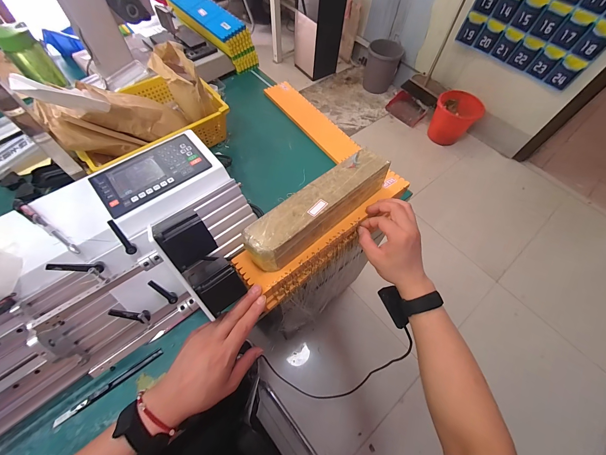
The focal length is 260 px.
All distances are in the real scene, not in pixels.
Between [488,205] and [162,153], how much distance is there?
1.736 m

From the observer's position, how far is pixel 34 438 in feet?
1.203

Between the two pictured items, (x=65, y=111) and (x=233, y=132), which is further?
(x=233, y=132)

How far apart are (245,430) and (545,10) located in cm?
201.7

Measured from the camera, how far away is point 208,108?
58.7cm

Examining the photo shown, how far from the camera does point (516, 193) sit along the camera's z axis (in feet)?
5.127

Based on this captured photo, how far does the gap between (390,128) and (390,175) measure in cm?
139.1

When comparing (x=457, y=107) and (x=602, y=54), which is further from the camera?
(x=457, y=107)

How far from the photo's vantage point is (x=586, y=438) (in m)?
0.994

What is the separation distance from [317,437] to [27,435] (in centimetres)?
88.6

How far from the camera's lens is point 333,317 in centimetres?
115.9

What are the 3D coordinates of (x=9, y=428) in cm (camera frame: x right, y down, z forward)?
(-41.6, 28.4, 36.7)

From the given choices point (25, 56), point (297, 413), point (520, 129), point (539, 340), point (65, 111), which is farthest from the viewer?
point (520, 129)

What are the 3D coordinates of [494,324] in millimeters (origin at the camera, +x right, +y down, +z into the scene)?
(866, 436, 1171)

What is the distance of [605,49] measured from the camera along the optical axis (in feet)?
3.770

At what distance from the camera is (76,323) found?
0.372m

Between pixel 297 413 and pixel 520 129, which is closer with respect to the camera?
pixel 297 413

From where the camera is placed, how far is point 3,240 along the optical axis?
0.364m

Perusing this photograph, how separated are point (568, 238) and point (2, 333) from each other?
2071mm

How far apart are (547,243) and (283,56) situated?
2.191m

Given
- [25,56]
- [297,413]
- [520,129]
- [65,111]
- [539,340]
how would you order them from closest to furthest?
[65,111], [25,56], [297,413], [539,340], [520,129]

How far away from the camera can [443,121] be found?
5.257 ft

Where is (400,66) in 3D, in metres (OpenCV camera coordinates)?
(0.712, -1.172, 1.890)
